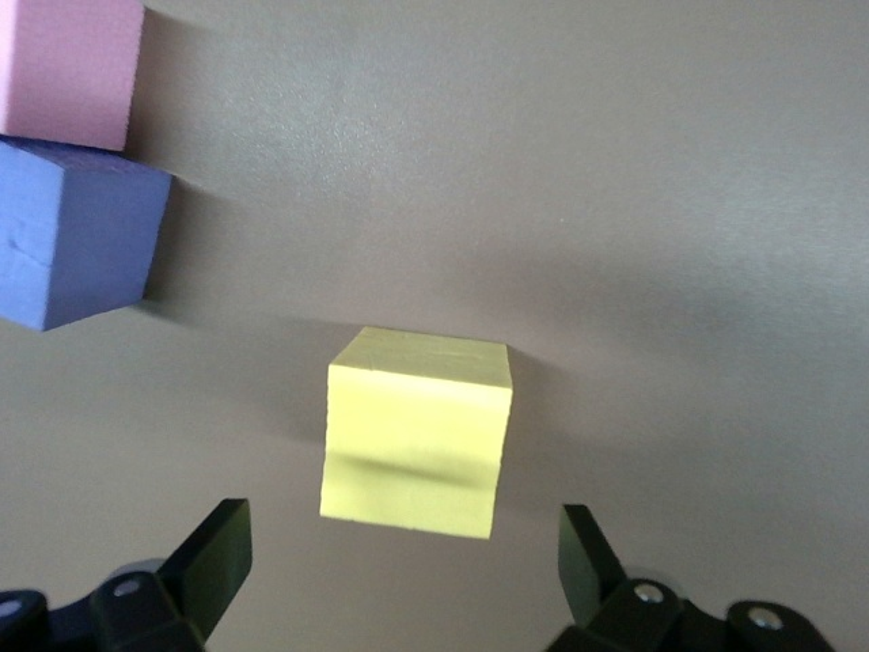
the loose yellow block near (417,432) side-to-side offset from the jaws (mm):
right by 3
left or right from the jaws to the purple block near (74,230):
left
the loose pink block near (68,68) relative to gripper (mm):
left by 124, up by 155, forward by 38
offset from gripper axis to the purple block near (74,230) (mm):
left by 120, up by 96
